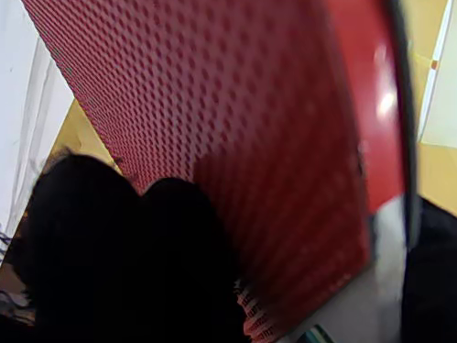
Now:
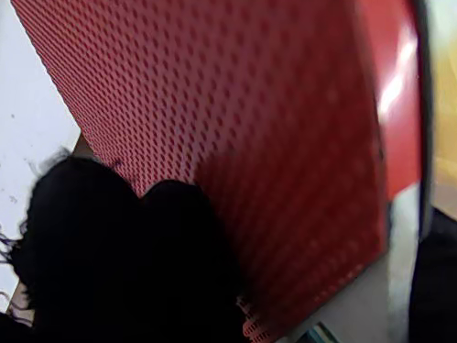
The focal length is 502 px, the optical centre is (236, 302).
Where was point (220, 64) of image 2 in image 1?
on the gripper
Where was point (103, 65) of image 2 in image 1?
on the gripper
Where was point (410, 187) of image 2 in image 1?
on the gripper
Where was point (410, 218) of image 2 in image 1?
on the gripper
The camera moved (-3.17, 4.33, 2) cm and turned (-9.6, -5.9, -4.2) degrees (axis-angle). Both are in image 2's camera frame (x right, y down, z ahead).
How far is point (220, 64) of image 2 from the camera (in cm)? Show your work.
In image 1: it moves with the camera, so can't triangulate
Depth by eye ≈ 7.9 cm
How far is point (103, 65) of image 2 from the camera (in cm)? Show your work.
In image 1: it moves with the camera, so can't triangulate
Depth by eye ≈ 11.9 cm
